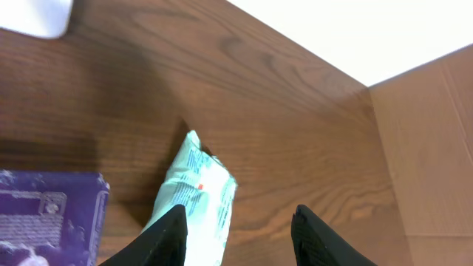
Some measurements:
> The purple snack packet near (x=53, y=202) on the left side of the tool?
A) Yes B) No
A
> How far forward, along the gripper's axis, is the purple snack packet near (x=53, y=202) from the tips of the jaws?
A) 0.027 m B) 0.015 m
A
